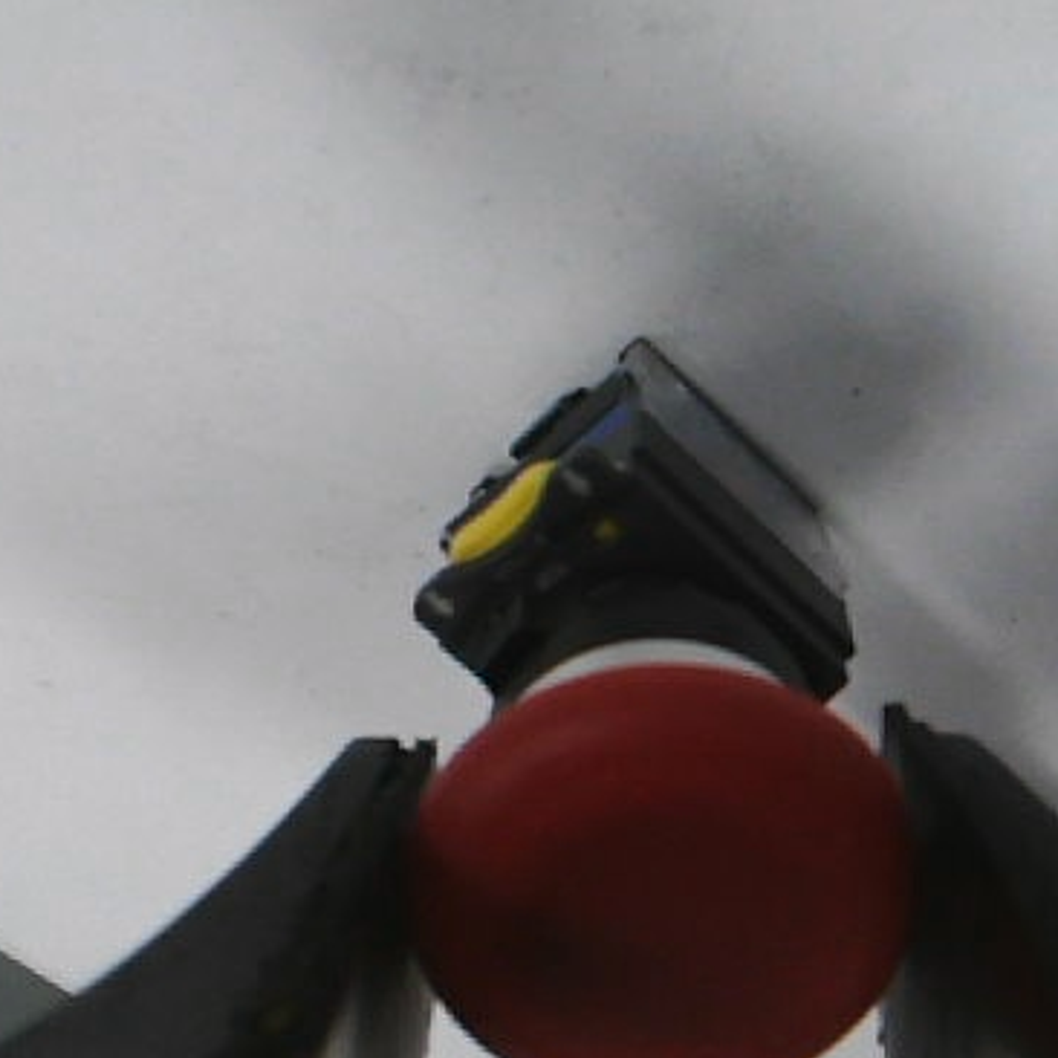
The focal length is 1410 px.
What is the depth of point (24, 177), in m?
0.16
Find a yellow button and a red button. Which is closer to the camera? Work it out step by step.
Yellow button: pixel (498, 521), depth ≈ 13.7 cm
Red button: pixel (660, 859), depth ≈ 10.4 cm
Compare the depths: 10.4 < 13.7
Answer: red button
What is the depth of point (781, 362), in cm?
16.9
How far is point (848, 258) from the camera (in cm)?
16.3
